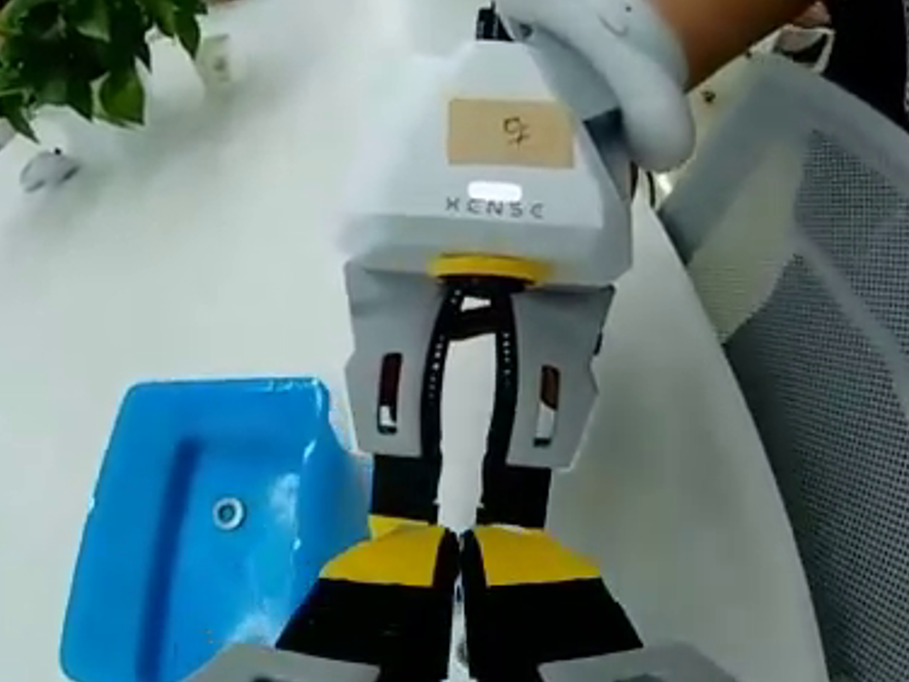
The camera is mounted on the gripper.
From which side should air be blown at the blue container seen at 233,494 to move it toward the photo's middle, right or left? left
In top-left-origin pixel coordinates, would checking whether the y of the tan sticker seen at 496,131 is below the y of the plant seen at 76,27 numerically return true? no
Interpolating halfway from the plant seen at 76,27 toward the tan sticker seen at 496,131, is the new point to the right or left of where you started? right
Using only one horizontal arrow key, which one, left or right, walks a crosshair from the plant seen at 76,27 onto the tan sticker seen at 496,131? right
